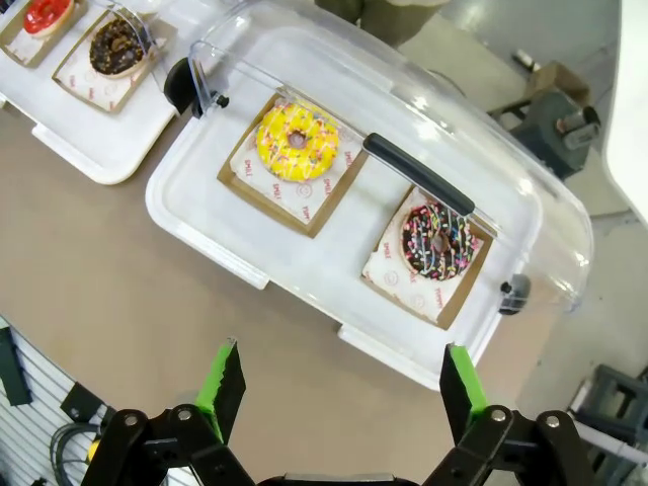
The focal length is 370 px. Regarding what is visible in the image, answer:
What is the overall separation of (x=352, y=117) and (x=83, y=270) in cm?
37.1

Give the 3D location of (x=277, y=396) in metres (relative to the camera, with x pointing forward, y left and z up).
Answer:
(0.427, 0.058, -0.178)

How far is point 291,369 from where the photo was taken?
16.95 inches

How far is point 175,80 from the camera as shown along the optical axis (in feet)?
1.15

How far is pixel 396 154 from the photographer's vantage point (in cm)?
24.3

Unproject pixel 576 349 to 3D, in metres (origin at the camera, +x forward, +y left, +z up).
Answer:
(1.472, -1.244, -0.485)

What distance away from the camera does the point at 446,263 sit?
413 millimetres

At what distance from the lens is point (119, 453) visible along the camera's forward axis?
79mm

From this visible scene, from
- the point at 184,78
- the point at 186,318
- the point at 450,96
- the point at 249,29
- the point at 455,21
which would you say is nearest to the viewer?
the point at 249,29

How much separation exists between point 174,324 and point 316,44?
34.1cm

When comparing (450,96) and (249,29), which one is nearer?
(249,29)

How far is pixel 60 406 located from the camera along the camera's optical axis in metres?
0.50

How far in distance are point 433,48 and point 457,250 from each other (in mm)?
1418

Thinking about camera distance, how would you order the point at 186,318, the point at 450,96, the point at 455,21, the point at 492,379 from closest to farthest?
the point at 450,96 → the point at 186,318 → the point at 492,379 → the point at 455,21

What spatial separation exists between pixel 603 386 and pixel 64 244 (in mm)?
2160

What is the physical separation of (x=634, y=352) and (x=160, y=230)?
2414 millimetres

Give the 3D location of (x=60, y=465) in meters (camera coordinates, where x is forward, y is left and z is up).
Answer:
(0.472, 0.496, -0.401)

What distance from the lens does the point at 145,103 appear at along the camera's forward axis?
1.304ft

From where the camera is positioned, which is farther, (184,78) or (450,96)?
(184,78)

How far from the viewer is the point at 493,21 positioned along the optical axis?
1.47 m

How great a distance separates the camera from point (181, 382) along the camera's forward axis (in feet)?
1.34

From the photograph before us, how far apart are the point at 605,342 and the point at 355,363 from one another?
1.84 m
